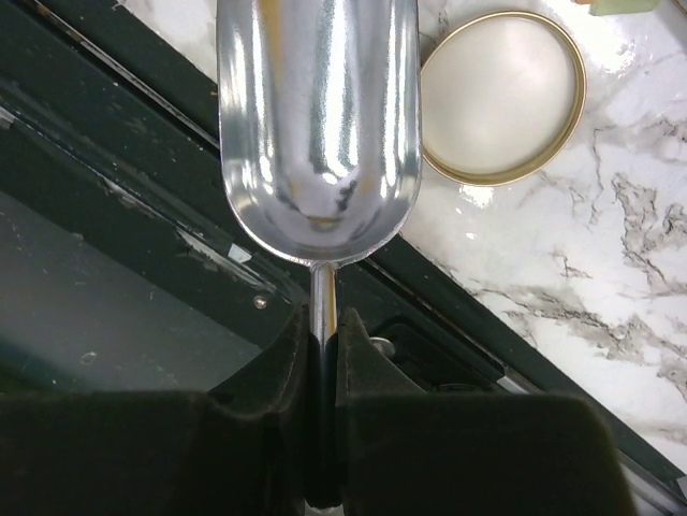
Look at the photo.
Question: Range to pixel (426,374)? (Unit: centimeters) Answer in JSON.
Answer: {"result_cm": 34.6}

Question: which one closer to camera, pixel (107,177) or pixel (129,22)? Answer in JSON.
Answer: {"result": "pixel (129,22)"}

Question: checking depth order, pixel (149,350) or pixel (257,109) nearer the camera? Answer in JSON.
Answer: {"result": "pixel (257,109)"}

